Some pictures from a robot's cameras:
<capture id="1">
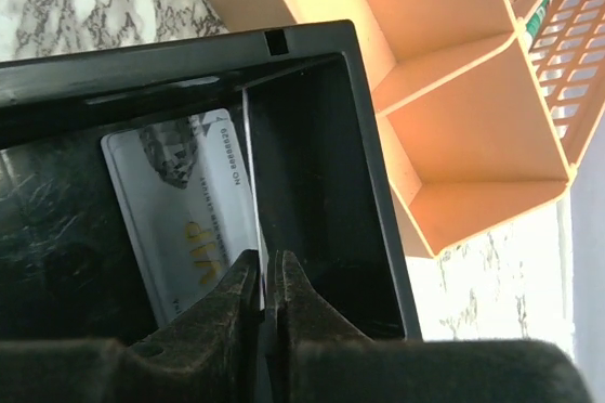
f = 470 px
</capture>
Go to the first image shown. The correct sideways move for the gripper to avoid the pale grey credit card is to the right.
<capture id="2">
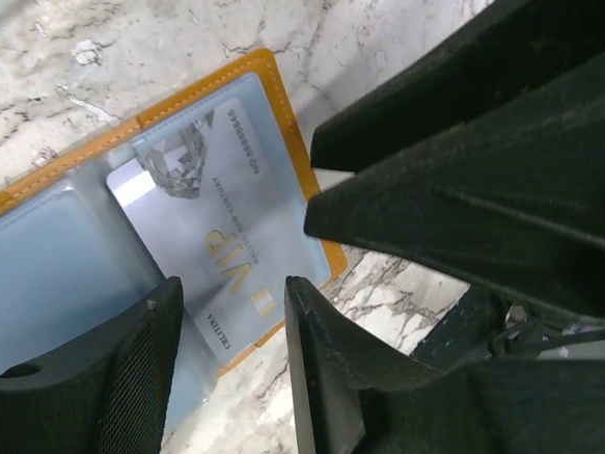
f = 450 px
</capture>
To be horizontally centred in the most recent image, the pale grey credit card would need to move right.
